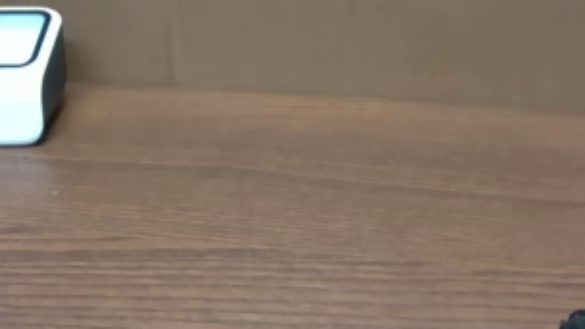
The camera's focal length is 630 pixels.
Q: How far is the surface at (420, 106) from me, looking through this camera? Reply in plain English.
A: From the viewpoint of this photo, the surface at (420, 106) is 61.9 cm away.
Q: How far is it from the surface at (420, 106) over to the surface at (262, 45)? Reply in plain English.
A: The straight-line distance between the surface at (420, 106) and the surface at (262, 45) is 16.7 cm.
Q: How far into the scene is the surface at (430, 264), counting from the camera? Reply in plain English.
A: The camera sees the surface at (430, 264) at a depth of 40.9 cm.
